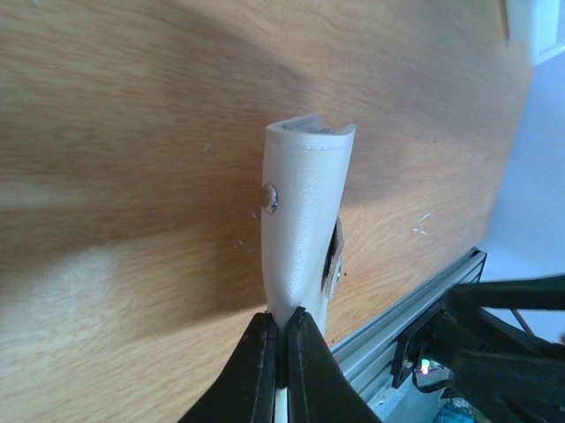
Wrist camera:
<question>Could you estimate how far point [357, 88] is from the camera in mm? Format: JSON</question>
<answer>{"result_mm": 186}</answer>
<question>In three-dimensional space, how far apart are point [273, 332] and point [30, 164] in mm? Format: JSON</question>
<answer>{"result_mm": 74}</answer>
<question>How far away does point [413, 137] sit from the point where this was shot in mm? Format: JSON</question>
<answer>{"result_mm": 260}</answer>
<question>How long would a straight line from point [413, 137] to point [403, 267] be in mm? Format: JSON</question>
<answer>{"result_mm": 129}</answer>
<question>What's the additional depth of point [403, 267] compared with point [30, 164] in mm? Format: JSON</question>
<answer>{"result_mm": 240}</answer>
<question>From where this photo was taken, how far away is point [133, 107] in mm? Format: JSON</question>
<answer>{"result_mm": 101}</answer>
